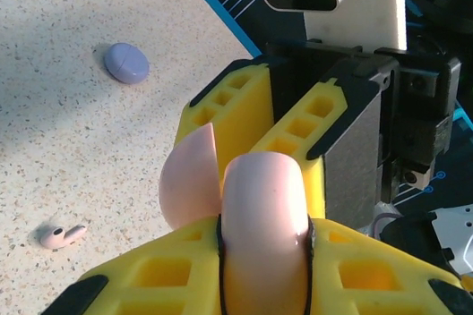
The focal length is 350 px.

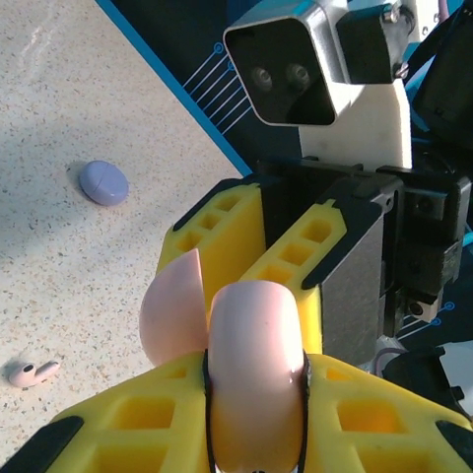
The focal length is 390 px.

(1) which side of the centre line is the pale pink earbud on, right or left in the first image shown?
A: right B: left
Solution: B
